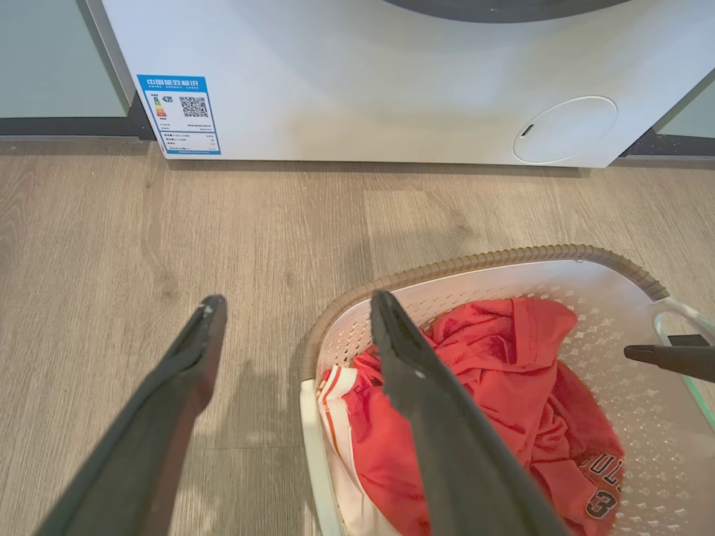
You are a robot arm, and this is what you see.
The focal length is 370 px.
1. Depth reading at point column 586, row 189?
In camera coordinates, point column 586, row 189 has a depth of 55.5cm.
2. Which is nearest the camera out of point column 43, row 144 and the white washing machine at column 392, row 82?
Measured from the camera, the closer of point column 43, row 144 and the white washing machine at column 392, row 82 is the white washing machine at column 392, row 82.
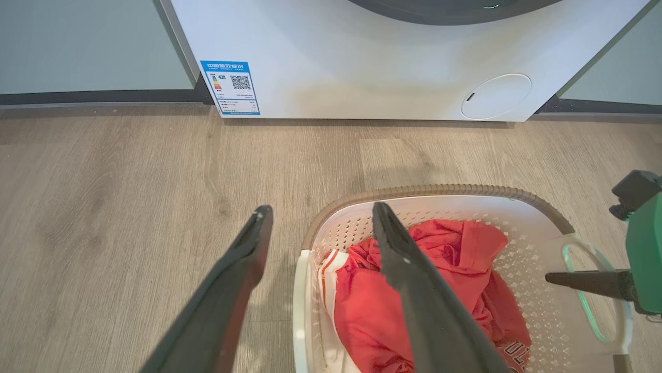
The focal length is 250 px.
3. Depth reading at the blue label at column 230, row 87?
In camera coordinates, the blue label at column 230, row 87 has a depth of 38.8cm.
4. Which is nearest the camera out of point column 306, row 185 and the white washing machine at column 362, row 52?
Measured from the camera, the closer of point column 306, row 185 and the white washing machine at column 362, row 52 is the white washing machine at column 362, row 52.
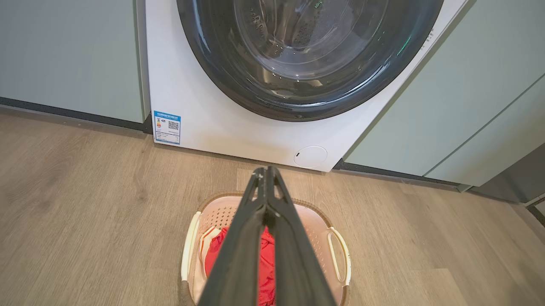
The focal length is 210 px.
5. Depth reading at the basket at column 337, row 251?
In camera coordinates, the basket at column 337, row 251 has a depth of 42.8cm.
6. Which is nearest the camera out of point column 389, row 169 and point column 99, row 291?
Measured from the camera, the closer of point column 389, row 169 and point column 99, row 291 is point column 99, row 291.
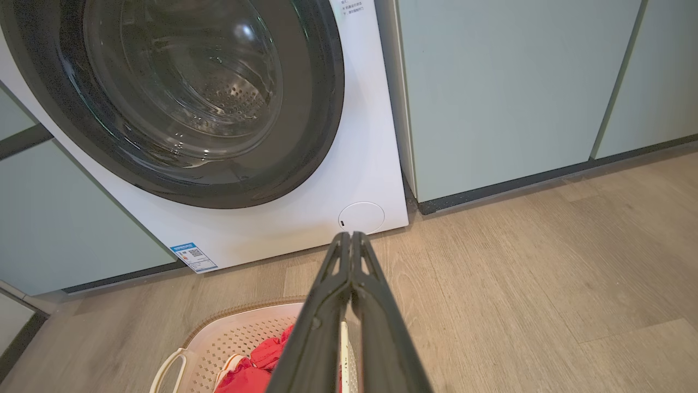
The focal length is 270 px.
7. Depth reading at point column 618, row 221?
In camera coordinates, point column 618, row 221 has a depth of 56.8cm.
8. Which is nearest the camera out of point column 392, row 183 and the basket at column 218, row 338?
Measured from the camera, the closer of point column 392, row 183 and the basket at column 218, row 338 is the basket at column 218, row 338.
